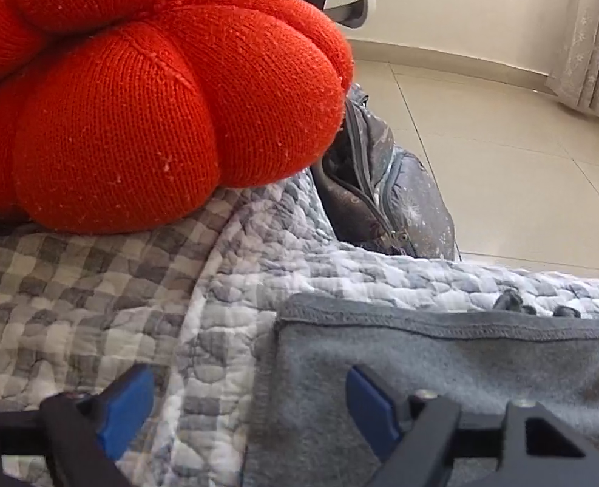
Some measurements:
In terms of distance from the camera, does the grey garment located at column 527, row 385 exceed the point at column 92, row 166? nope
Tell me the distance between the camera and the point at column 187, row 138. [mm] Roughly is fine. 243 millimeters
How far off is the point at column 260, row 158 from whoever took this picture (mm)? Roughly is fine. 279 millimeters
Does the camera see the point at column 272, row 336 from a shorter distance than the point at column 362, row 198? yep
